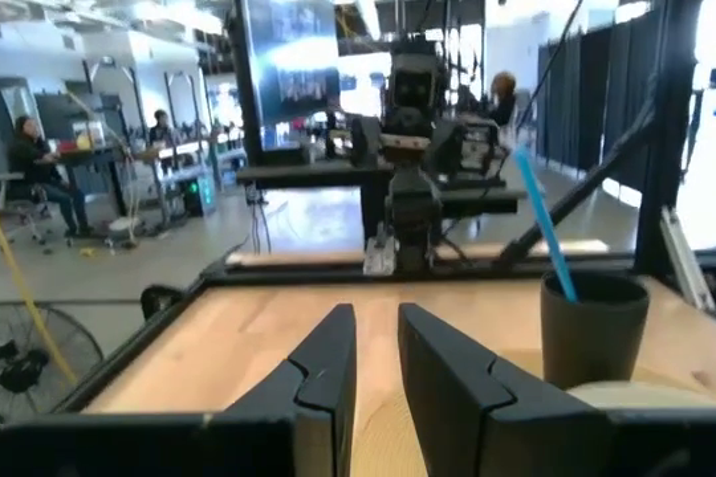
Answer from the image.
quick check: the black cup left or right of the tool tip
Right
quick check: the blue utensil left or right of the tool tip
Right
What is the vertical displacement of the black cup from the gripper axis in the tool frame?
Down by 113 mm
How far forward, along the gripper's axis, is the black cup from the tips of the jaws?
Around 184 mm
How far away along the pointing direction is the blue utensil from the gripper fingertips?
Around 181 mm
